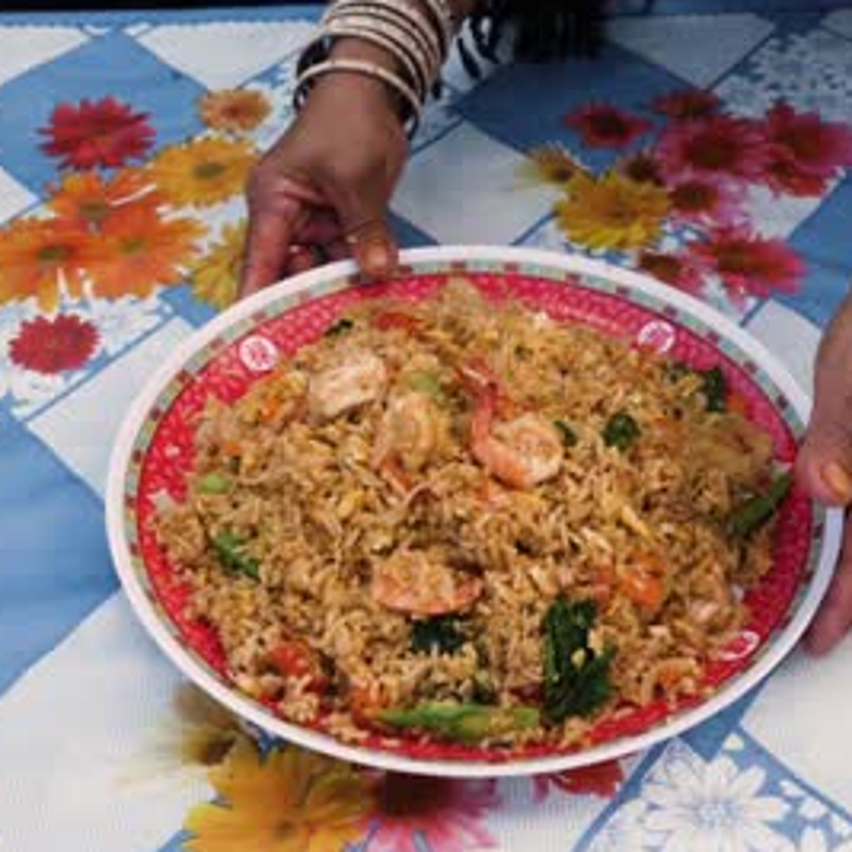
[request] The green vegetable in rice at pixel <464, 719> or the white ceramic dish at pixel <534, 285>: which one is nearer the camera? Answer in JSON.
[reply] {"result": "green vegetable in rice"}
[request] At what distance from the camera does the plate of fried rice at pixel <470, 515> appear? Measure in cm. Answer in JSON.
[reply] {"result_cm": 68.9}
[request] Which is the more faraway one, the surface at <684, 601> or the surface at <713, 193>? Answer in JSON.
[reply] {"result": "surface at <713, 193>"}
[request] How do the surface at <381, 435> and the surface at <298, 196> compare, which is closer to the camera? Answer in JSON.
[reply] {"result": "surface at <381, 435>"}
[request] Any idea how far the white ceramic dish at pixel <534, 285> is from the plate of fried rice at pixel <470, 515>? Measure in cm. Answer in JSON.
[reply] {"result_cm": 16.6}
